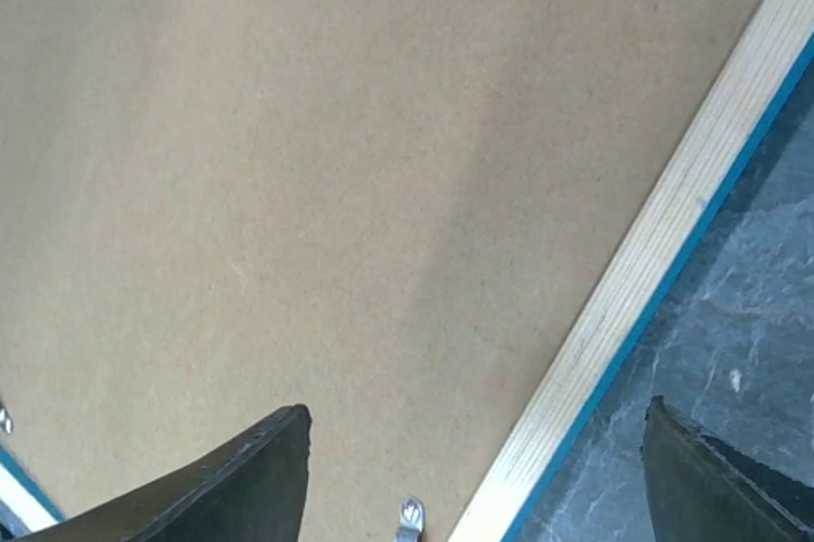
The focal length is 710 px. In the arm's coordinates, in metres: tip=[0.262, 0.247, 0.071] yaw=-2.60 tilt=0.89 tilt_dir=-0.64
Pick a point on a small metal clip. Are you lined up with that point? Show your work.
Small metal clip: pixel (411, 511)
Spot straight below the gripper: (554, 387)
Gap right in the picture: about -0.049 m
Gap up in the picture: about -0.043 m
Picture right, in the arm's axes = (cos(yaw), sin(yaw)) = (cos(-2.60), sin(-2.60)) = (-0.857, -0.516)
Picture up, in the arm's axes = (-sin(yaw), cos(yaw)) = (0.516, -0.857)
Move = gap right * picture right + gap up * picture up = -0.049 * (-0.857, -0.516) + (-0.043) * (0.516, -0.857) = (0.020, 0.062) m
Goal = tip + move = (0.262, 0.247) + (0.020, 0.062) = (0.282, 0.309) m
Length of the move = sqrt(0.020^2 + 0.062^2) = 0.065 m
Lined up (within 0.02 m)? 0.065 >= 0.02, so no
